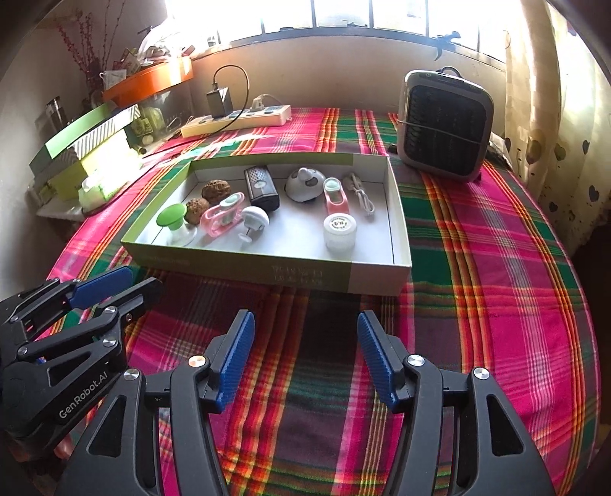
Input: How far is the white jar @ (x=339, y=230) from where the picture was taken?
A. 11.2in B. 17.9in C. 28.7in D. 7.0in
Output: D
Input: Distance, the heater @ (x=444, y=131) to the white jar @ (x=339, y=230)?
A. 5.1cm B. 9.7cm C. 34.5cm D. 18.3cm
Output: D
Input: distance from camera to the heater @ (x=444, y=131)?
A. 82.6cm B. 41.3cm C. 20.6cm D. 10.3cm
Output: C
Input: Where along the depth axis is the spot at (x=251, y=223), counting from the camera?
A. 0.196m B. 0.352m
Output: A
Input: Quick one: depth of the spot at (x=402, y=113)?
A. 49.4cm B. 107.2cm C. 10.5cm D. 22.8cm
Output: D
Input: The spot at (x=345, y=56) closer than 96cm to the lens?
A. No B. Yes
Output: B
